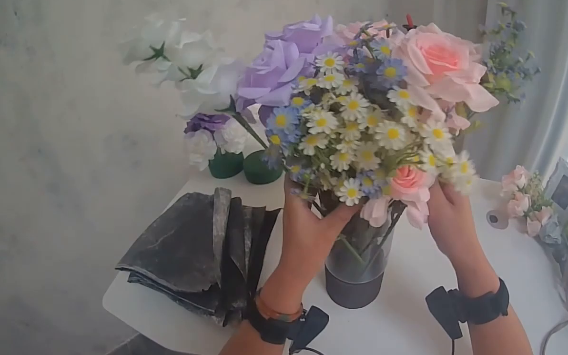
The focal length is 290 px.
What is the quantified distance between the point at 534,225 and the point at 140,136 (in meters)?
1.035

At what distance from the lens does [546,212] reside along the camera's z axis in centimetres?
42.4

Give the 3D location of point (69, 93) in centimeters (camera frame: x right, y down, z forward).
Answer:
(-63.0, -26.6, 66.3)

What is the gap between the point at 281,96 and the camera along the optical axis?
238mm

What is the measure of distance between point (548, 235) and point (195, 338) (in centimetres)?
70.7

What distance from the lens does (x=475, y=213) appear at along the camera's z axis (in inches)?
21.12

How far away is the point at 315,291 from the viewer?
477 mm

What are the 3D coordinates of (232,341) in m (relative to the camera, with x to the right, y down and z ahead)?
(-0.070, 0.209, 0.330)

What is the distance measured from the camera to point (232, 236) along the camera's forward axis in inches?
20.92

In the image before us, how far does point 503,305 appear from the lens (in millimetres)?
225

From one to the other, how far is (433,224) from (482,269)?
0.077 metres

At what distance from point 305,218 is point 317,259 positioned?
4.7 cm

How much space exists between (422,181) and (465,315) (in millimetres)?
169

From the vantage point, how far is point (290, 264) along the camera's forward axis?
1.007 ft

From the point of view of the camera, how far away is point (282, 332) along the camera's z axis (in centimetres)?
31.5

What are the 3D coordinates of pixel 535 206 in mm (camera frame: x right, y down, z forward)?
(561, 48, 472)

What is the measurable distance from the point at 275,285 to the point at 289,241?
0.055 metres

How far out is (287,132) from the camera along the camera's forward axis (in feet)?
0.719
